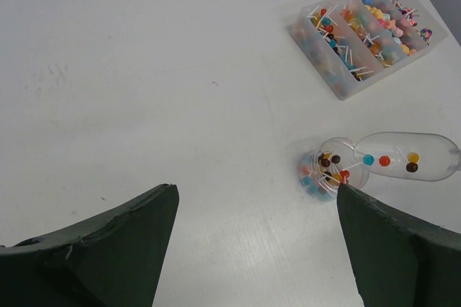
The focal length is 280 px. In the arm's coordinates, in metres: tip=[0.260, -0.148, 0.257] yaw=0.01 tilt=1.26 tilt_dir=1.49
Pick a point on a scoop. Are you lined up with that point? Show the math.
Scoop: pixel (421, 157)
Going straight down, the gripper lands at: (206, 234)
Gap right in the picture ≈ 0.232 m
Gap up in the picture ≈ 0.084 m
Picture right, in the arm's axes = (cos(yaw), sin(yaw)) = (cos(0.01), sin(0.01)) = (1.000, 0.010)
Picture up, in the arm's axes = (-sin(yaw), cos(yaw)) = (-0.010, 1.000)
Move = gap right × picture right + gap up × picture up = 0.232 × (1.000, 0.010) + 0.084 × (-0.010, 1.000) = (0.231, 0.086) m
New position = tip + move = (0.260, -0.148) + (0.231, 0.086) = (0.491, -0.062) m
Distance to move = √(0.231² + 0.086²) = 0.246 m
Lined up (within 0.02 m)? 0.246 ≥ 0.02, so no
